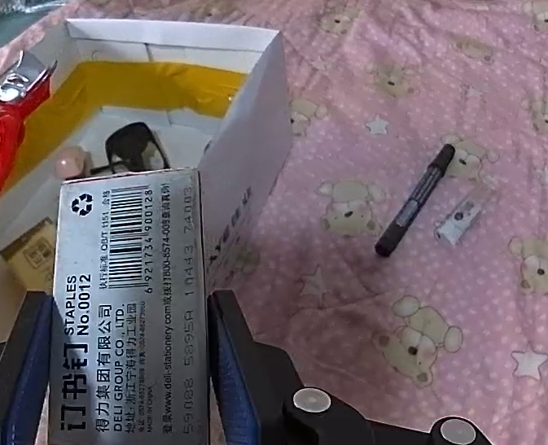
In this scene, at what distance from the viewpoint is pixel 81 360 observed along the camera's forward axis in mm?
104

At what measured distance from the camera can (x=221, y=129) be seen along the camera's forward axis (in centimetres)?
30.3

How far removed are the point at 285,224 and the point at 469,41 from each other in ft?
1.113

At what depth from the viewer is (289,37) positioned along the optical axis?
57.3 centimetres

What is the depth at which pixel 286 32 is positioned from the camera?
0.576 meters

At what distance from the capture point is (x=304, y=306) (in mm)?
356

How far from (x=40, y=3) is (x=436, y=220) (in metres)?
0.733

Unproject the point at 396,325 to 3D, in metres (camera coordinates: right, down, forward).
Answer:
(0.089, 0.072, 0.345)

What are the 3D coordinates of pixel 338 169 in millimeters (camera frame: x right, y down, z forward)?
(58, -45, 442)

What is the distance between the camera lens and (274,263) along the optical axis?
0.382m

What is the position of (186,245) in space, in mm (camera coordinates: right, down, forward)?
(-20, 5, 115)

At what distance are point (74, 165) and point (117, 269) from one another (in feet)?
1.145

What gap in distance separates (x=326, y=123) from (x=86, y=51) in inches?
9.72

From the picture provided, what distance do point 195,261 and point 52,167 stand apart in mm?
411

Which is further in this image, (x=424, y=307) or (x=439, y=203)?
(x=439, y=203)

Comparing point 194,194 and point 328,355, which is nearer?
point 194,194

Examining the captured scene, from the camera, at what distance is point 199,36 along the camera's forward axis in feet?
1.305

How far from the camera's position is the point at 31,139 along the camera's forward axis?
42.6cm

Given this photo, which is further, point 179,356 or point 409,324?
point 409,324

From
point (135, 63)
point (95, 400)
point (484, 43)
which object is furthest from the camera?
point (484, 43)

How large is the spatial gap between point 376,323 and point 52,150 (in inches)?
13.57

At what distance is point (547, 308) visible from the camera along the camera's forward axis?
0.336 meters

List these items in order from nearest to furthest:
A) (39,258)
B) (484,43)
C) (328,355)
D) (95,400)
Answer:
(95,400)
(328,355)
(39,258)
(484,43)
